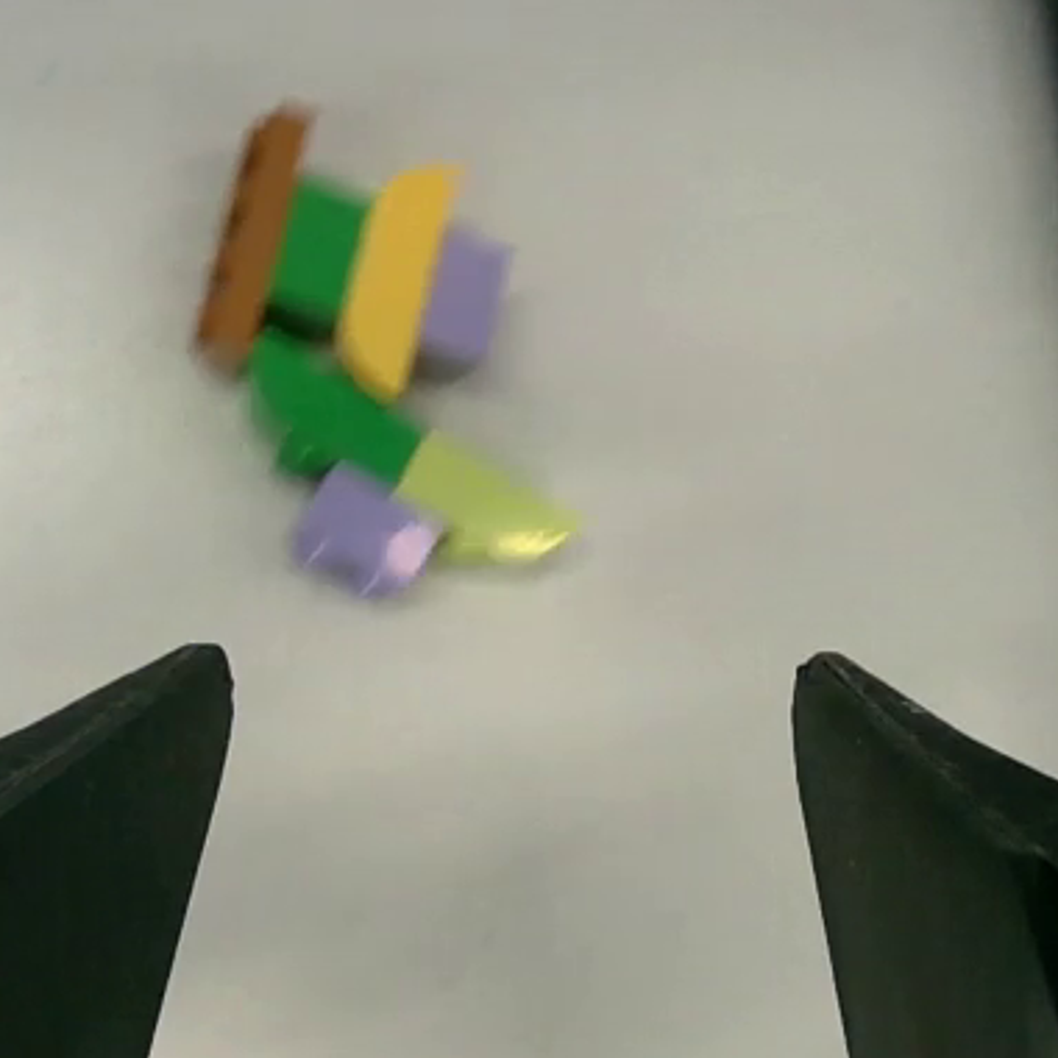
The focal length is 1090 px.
If the lilac brick at [360, 533] were pushed to the left in the image, would it end up nearer the photo's centre? Answer in JSON.
Answer: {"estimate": "no"}
Suppose two copies of the lilac brick at [360, 533] slid sideways at the same speed in opposite directions. Which way, left or right, is the one that exits the photo last going? Answer in JSON.
Answer: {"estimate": "right"}
